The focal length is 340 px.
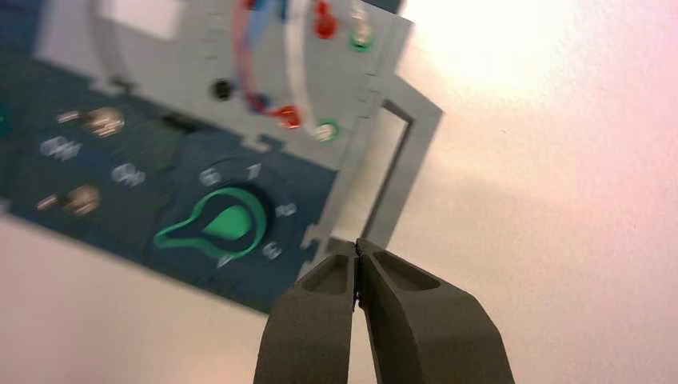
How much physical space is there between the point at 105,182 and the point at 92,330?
11.3 centimetres

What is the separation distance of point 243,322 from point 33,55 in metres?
0.222

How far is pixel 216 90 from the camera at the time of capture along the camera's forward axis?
21.3 cm

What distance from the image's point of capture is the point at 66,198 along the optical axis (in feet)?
0.750

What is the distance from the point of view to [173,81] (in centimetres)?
21.4

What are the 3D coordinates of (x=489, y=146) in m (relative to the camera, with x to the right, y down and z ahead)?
(0.102, -0.031, 0.221)

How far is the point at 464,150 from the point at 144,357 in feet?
0.892

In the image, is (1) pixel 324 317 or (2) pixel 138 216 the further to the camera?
(2) pixel 138 216

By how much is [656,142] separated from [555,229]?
8.2 centimetres

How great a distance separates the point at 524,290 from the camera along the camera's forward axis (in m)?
0.233

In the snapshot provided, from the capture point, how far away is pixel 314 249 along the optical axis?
22.8 cm

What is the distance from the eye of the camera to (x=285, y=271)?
23.1 centimetres

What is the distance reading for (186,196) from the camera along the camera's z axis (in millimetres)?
224

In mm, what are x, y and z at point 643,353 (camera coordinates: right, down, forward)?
(215, 111, 235)

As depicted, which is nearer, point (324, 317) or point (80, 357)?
point (324, 317)

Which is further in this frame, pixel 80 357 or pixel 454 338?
pixel 80 357

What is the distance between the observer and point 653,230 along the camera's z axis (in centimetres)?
22.4

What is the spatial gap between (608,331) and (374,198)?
0.617 ft

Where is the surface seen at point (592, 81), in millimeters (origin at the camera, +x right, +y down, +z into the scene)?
(164, -72, 214)

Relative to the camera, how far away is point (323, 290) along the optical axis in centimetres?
8.8

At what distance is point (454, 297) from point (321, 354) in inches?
1.43
